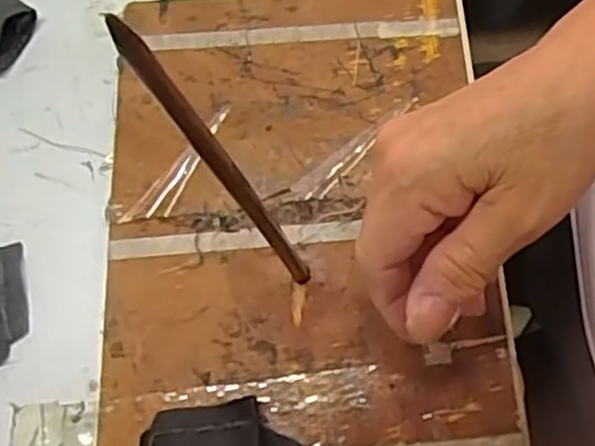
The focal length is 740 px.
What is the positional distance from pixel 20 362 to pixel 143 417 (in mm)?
67

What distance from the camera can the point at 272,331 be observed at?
0.34m

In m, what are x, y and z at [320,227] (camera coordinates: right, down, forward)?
(0.012, 0.001, 0.353)

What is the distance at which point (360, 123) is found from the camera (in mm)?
366

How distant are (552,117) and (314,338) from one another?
0.16m

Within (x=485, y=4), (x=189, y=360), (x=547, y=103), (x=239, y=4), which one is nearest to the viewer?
(x=547, y=103)

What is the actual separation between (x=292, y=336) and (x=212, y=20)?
0.17 metres

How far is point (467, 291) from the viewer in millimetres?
248

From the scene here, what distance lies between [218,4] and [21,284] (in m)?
0.17

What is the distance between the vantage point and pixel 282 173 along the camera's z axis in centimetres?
36.2

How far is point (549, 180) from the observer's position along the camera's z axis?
0.23 meters

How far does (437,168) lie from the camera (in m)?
0.23

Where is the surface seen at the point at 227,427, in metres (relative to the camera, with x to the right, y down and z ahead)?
(-0.027, 0.082, 0.327)

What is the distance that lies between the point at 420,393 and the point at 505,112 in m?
0.15

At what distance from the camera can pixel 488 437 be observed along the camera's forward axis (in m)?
0.32

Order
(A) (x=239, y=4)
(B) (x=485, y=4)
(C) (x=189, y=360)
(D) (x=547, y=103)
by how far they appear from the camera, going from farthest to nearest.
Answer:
(B) (x=485, y=4)
(A) (x=239, y=4)
(C) (x=189, y=360)
(D) (x=547, y=103)

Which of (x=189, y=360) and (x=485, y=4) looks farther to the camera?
(x=485, y=4)

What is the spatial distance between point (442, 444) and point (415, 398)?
21 mm

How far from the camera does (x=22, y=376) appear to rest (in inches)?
14.24

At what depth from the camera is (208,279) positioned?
0.35 metres

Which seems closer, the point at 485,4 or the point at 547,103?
the point at 547,103

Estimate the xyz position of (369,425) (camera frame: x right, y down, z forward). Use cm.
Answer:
(3.2, 8.4, 32.8)
